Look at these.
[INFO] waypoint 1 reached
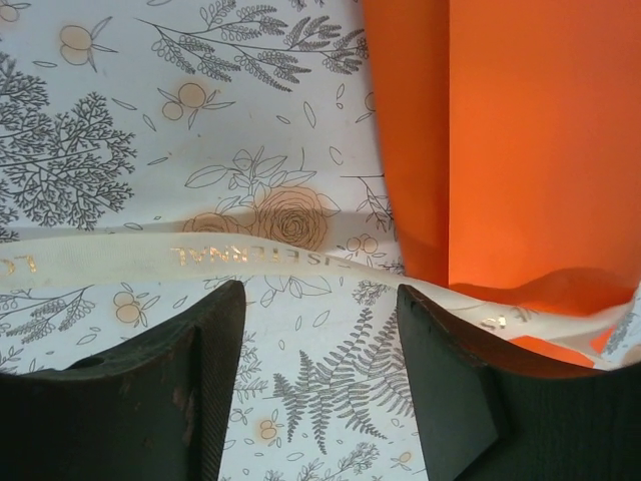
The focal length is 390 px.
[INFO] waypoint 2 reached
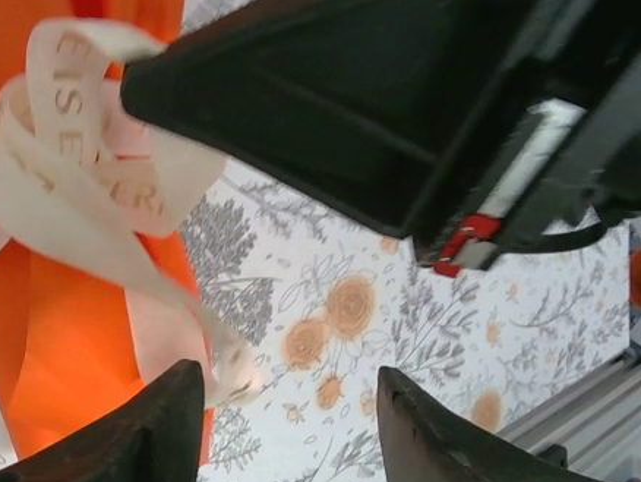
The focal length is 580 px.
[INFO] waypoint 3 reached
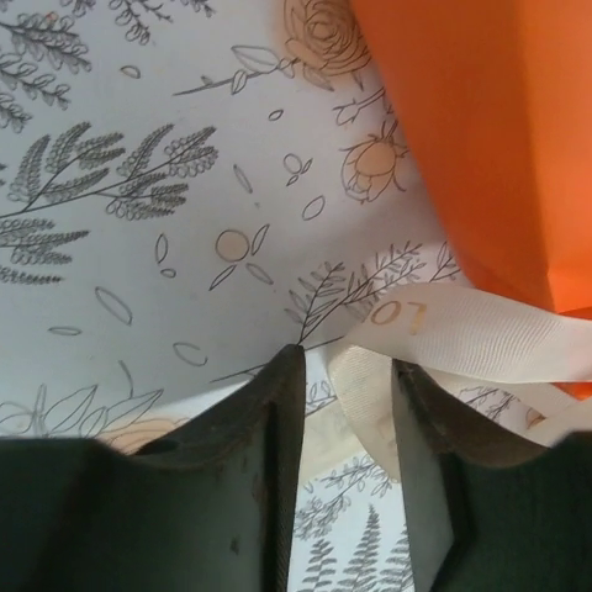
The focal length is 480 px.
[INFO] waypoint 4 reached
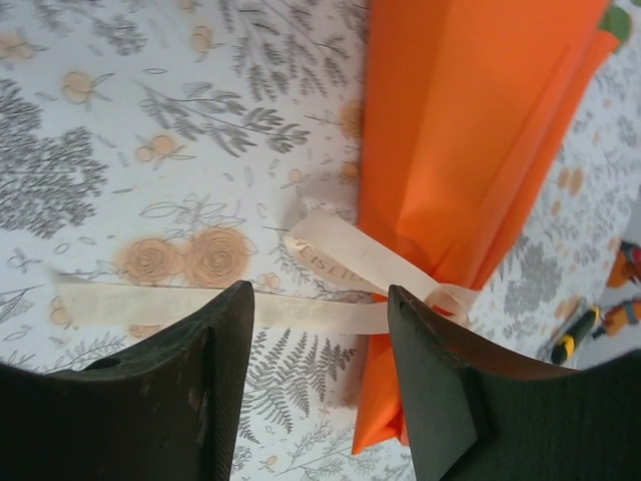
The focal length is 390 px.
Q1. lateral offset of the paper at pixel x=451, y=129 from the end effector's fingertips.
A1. Right by 3.1 inches.

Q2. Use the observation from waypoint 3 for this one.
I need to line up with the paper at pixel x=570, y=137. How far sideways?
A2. Right by 1.6 inches.

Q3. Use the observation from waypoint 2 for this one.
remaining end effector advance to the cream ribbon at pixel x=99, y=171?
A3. 2.1 inches.

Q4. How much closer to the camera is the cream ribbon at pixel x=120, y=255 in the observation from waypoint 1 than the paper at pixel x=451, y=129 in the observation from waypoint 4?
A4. 2.3 inches.

